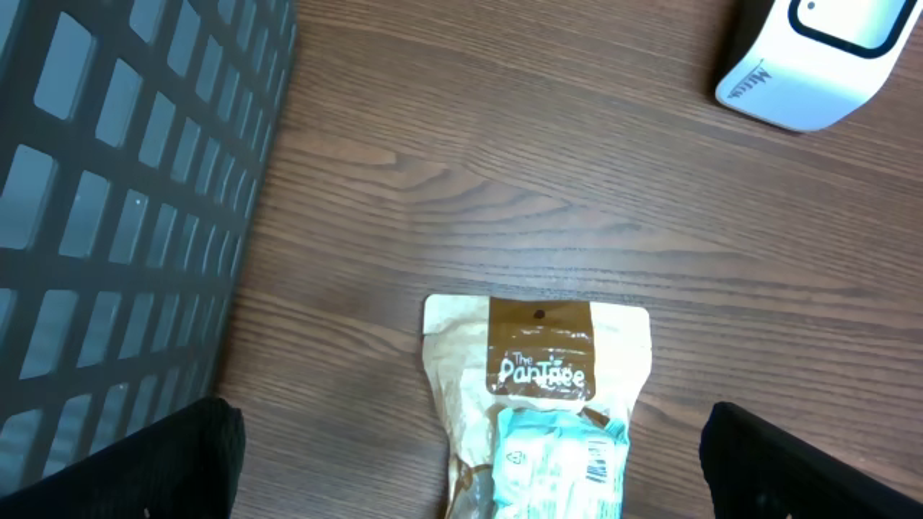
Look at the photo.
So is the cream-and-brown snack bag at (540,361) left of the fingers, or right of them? Right.
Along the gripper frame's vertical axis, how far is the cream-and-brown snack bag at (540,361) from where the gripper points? 11.5 centimeters down.
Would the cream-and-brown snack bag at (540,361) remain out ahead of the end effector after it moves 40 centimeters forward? No.
